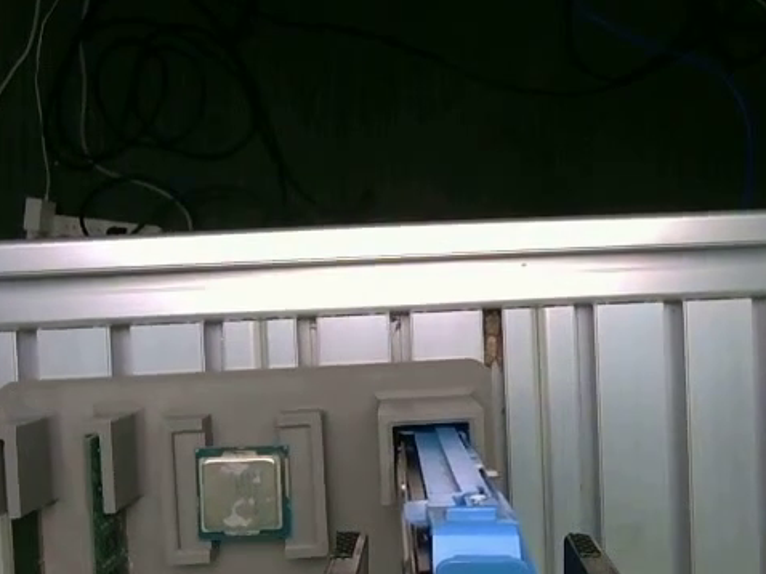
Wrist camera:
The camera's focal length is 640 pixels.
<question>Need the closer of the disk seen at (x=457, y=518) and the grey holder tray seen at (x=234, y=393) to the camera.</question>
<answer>The nearer one is the disk.</answer>
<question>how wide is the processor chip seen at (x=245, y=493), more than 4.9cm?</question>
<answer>Nope</answer>
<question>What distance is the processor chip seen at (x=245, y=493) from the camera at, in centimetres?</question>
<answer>The depth is 25.1cm.</answer>
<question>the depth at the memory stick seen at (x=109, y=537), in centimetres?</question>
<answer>About 24.5cm.</answer>
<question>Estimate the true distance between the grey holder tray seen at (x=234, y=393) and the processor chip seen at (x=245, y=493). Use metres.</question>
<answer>0.041m</answer>
